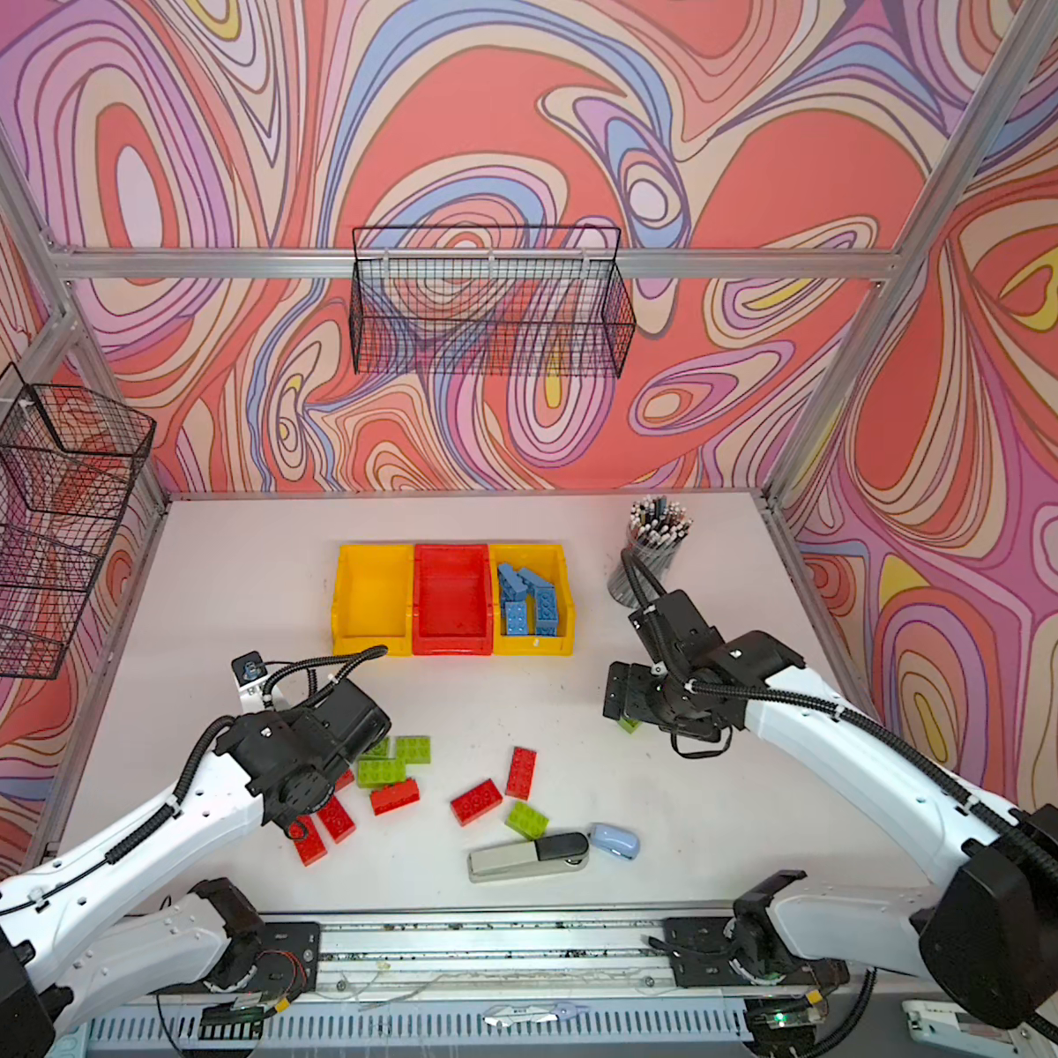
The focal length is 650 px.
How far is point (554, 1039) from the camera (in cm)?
69.8
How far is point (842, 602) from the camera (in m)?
1.088
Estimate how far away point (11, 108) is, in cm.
79.4
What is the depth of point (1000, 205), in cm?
78.7
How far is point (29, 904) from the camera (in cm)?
42.0
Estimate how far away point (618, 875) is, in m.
0.813
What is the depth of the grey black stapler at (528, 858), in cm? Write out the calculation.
Edge pixels: (466, 870), (589, 845)
Physical size ~ 15.3 cm
Apparent size = sqrt((589 - 466)**2 + (870 - 845)**2) = 126 px
Distance from the camera = focal length * physical size / apparent size = 650 * 15.3 / 126 = 78.9 cm
